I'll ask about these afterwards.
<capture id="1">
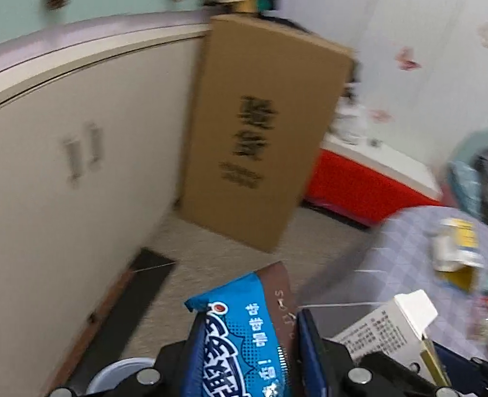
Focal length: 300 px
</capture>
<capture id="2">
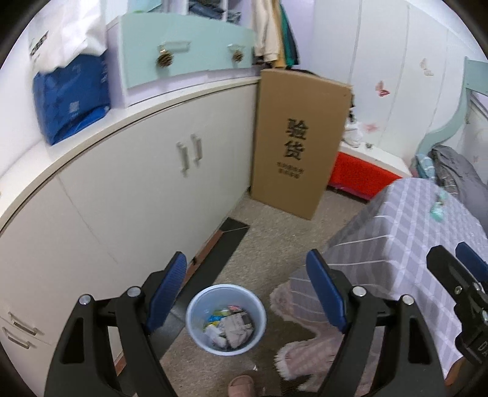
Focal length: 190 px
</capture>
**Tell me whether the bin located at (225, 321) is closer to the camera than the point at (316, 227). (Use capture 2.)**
Yes.

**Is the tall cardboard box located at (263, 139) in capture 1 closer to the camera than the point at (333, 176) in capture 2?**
Yes.

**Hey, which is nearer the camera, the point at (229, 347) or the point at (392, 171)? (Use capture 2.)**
The point at (229, 347).

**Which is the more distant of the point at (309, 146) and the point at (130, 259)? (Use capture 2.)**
The point at (309, 146).

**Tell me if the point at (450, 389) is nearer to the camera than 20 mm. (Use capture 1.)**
No.

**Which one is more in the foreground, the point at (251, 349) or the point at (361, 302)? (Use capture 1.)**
The point at (251, 349).

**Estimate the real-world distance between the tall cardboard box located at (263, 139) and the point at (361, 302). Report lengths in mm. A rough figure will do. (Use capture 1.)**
760 mm.

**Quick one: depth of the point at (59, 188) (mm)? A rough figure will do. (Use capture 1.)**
506 mm.

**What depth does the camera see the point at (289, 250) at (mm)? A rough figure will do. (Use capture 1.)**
1256 mm.

